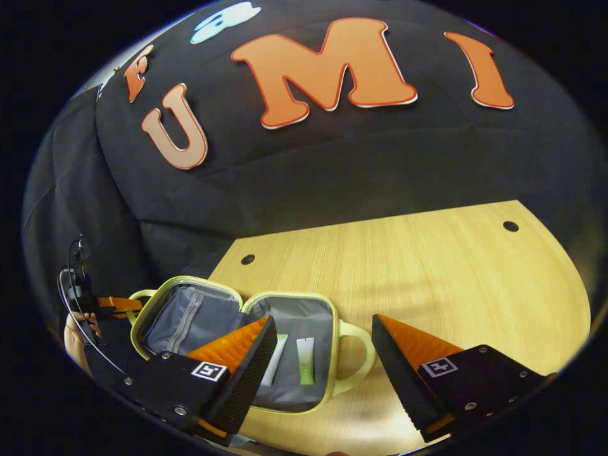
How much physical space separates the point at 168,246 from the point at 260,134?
0.687 m

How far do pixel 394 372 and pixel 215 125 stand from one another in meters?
0.637

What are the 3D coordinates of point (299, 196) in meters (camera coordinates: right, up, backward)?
(-0.015, 0.109, -0.615)

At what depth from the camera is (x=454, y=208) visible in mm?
540

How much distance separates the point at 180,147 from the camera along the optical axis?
0.515 meters

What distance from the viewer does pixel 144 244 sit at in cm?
72.0

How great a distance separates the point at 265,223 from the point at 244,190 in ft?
0.541

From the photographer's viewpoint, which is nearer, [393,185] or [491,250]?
[491,250]

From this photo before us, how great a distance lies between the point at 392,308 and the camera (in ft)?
1.163

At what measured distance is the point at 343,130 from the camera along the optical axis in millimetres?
435

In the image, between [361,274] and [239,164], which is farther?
[239,164]

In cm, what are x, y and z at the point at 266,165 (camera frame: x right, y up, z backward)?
(-10.8, 20.0, -54.4)

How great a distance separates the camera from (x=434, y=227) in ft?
1.675

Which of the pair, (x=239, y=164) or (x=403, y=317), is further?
(x=239, y=164)

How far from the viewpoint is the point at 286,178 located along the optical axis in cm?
57.2

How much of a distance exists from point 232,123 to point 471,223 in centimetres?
75.9

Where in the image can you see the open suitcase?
(297, 354)

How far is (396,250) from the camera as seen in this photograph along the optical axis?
0.490 meters
